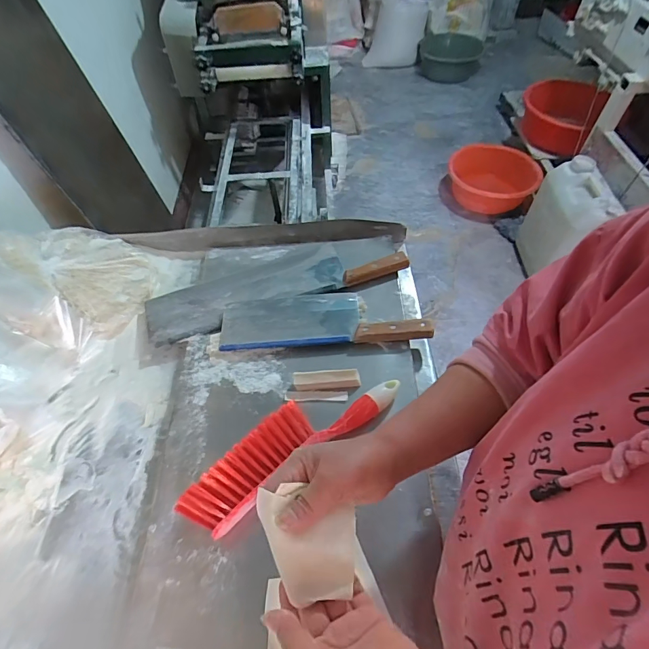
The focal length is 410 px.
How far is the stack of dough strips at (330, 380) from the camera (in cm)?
58.7
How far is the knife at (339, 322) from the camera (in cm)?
65.5
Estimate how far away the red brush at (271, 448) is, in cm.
52.5
